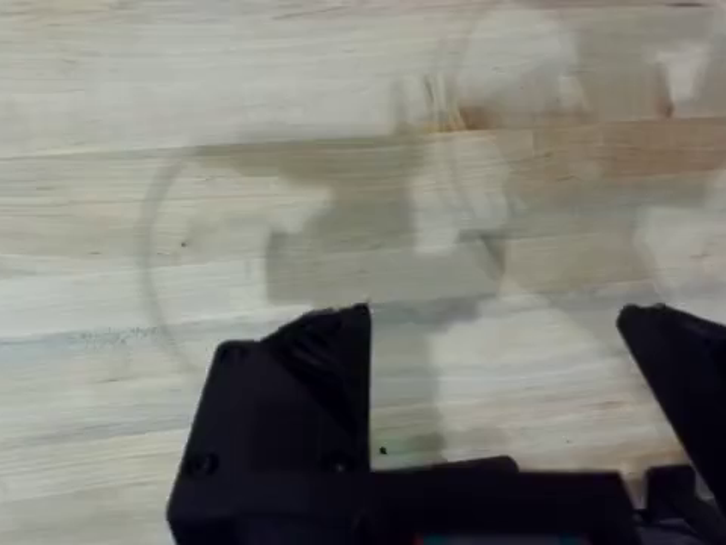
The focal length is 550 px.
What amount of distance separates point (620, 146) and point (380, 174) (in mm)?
207

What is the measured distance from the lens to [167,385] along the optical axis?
45.8cm

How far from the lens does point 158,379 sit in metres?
0.457

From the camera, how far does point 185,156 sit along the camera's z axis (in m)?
0.433

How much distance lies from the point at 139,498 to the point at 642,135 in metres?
0.527

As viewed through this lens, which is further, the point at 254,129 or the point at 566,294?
the point at 566,294

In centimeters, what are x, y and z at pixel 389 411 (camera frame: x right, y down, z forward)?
(2.3, 12.1, 47.8)

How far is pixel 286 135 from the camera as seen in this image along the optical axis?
43.8cm

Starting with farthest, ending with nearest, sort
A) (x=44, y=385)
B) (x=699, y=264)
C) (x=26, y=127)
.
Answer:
(x=699, y=264), (x=44, y=385), (x=26, y=127)

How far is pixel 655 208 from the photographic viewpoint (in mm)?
476

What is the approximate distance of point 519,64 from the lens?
1.466 ft

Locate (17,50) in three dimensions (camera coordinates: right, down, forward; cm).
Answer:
(-25.5, -16.3, 41.1)

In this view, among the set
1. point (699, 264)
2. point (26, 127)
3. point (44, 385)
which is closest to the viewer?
point (26, 127)

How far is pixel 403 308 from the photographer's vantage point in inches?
18.40

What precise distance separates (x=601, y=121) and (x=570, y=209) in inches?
3.00

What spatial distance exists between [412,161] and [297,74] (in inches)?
4.43

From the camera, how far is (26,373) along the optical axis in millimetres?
446

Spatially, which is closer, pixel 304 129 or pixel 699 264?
pixel 304 129

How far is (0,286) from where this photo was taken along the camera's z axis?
43.5 centimetres

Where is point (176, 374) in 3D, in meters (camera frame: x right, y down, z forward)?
(-0.154, 0.085, 0.458)

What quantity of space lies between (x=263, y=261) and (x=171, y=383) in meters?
0.128

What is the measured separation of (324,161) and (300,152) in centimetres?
2.0

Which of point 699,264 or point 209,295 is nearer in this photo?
point 209,295
